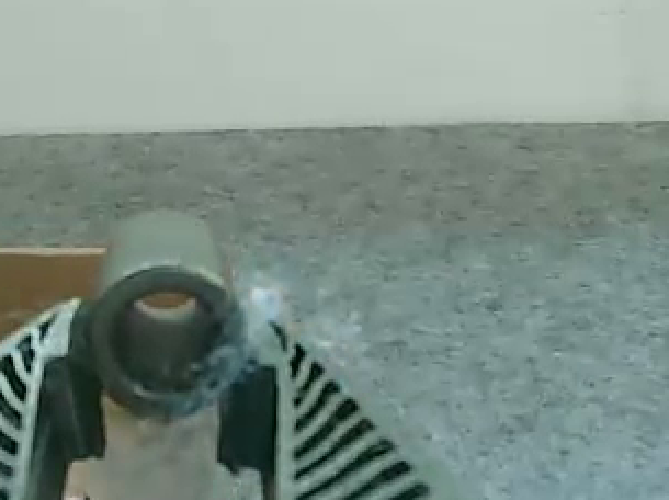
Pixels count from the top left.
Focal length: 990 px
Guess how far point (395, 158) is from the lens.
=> 18 inches.
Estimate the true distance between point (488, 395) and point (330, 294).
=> 3 inches.
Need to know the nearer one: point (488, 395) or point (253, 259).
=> Point (488, 395).
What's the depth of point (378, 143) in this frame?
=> 18 inches.
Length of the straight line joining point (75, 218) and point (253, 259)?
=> 3 inches.
